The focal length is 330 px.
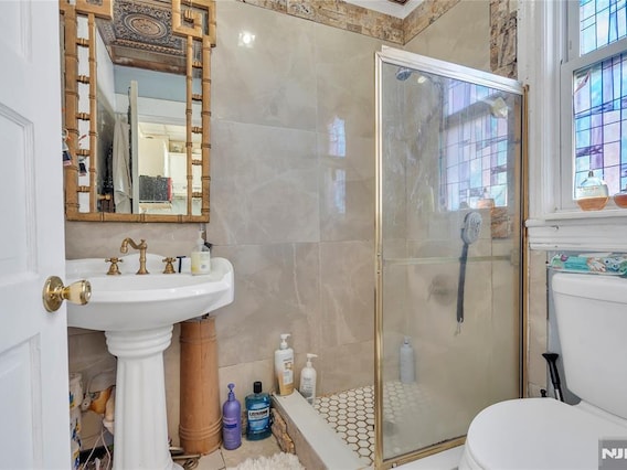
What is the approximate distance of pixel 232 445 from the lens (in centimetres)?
152

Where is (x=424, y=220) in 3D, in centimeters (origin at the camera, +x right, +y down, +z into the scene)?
(47, -6, 139)

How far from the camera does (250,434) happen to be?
1589mm

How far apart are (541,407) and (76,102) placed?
2069mm

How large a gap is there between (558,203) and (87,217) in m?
1.96

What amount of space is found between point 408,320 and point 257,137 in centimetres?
114

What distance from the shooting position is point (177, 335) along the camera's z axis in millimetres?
1565

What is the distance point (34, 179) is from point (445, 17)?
204cm

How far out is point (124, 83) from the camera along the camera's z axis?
1489 millimetres

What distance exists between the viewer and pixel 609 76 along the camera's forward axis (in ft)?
4.06

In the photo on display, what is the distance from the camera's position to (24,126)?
1.70 feet

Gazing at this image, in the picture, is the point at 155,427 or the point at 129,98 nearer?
the point at 155,427

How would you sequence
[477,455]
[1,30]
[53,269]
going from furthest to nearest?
[477,455]
[53,269]
[1,30]

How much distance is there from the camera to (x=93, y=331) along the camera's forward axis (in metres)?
1.45

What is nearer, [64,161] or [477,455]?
[477,455]

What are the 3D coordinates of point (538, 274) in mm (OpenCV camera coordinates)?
(948, 165, 1395)

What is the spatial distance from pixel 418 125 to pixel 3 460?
146cm

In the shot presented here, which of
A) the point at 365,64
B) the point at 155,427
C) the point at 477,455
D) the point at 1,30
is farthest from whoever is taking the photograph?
the point at 365,64

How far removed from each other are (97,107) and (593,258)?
2014 millimetres

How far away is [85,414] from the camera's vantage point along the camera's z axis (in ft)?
4.70

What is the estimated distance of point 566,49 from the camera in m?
1.37

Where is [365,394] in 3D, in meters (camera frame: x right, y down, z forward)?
(0.30, 0.92, 1.91)

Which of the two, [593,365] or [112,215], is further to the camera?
[112,215]
